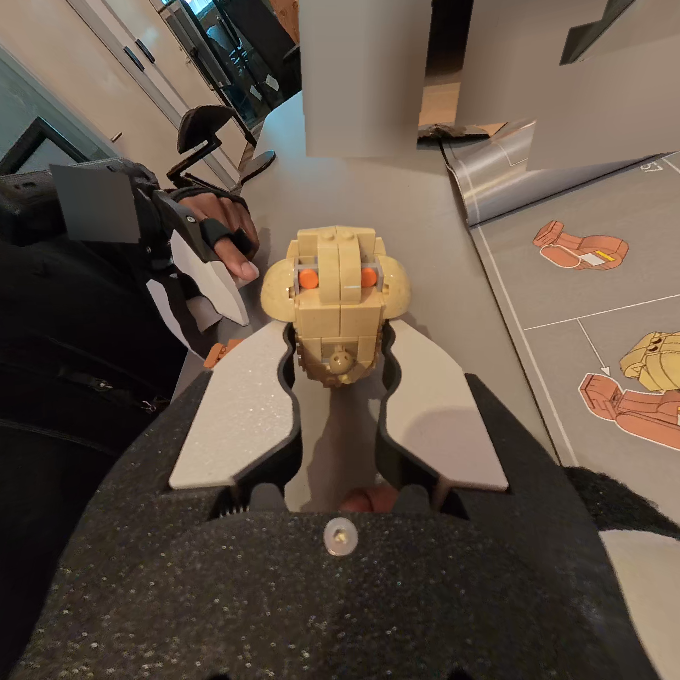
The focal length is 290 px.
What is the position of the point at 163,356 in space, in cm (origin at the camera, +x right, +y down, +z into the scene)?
(-18.5, 1.7, 29.9)

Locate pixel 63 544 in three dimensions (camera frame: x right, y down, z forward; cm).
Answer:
(-18.6, 13.7, 19.1)

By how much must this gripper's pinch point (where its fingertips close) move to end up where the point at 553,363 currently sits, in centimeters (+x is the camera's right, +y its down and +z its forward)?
(10.8, 2.2, 0.0)

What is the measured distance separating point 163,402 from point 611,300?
352mm

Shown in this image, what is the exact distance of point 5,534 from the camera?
17.2 cm

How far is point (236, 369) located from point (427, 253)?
0.603 ft

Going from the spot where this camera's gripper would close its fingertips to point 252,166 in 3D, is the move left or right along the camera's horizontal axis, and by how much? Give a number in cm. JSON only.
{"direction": "left", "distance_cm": 15.6}

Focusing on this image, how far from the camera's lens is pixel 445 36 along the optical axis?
1.301ft

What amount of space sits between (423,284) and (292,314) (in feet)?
0.425

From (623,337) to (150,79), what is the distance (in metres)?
3.575

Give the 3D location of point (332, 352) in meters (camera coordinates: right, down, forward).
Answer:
(-0.004, 0.006, 0.128)

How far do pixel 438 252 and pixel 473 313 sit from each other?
0.064m

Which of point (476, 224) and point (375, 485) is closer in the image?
point (375, 485)

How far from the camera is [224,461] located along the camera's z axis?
65 mm

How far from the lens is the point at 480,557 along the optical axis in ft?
0.156

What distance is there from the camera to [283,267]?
0.115m

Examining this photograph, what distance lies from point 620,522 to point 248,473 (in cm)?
11.1

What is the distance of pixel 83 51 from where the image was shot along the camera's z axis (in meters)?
2.049

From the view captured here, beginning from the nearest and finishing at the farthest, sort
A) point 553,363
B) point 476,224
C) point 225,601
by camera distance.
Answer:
point 225,601 < point 553,363 < point 476,224

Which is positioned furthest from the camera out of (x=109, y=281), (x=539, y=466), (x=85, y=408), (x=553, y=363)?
(x=109, y=281)

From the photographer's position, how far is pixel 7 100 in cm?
178.7

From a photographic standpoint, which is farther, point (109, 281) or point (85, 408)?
point (109, 281)

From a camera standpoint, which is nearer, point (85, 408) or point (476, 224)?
point (476, 224)

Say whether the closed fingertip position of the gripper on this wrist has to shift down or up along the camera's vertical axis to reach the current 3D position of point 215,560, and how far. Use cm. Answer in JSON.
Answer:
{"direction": "down", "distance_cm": 4.5}

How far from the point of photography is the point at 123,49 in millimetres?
2224

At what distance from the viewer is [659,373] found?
0.404ft

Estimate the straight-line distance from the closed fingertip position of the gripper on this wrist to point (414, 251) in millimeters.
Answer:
123
